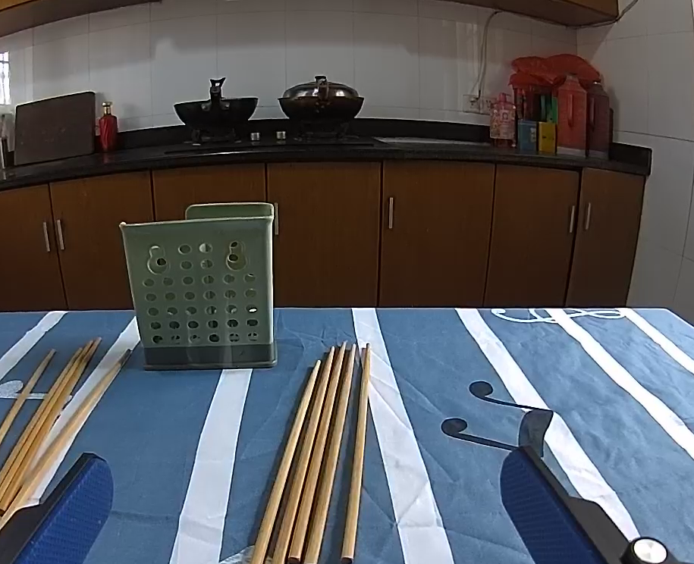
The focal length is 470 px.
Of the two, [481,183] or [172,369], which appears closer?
[172,369]

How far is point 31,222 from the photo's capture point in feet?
4.54

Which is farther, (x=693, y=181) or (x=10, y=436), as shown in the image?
(x=693, y=181)

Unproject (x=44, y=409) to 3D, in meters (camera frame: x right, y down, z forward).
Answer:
(-0.259, 0.106, 0.331)

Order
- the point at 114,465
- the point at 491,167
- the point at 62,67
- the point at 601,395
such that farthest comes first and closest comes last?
the point at 62,67, the point at 491,167, the point at 601,395, the point at 114,465

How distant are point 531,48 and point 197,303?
226.6 centimetres

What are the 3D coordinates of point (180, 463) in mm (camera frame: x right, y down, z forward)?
(-116, 127, 296)

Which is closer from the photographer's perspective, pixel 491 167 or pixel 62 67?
pixel 491 167

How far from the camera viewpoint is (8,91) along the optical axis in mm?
1693

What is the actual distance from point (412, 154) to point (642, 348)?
3.828 feet

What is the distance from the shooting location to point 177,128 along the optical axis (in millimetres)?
1889

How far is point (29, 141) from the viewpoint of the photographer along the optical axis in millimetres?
1718

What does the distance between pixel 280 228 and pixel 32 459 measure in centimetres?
131.7

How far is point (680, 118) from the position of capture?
1434 millimetres

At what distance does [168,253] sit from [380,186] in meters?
1.24

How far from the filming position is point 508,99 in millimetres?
1994

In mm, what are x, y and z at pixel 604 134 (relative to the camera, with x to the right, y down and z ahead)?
(1174, -684, 1823)

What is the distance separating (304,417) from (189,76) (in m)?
1.92

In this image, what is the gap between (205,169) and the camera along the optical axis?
1.45 meters

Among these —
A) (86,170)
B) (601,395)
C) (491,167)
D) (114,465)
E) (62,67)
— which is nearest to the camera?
(114,465)

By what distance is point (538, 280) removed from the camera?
1.76 metres

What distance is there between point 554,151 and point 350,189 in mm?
1029

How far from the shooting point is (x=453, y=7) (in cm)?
190.7
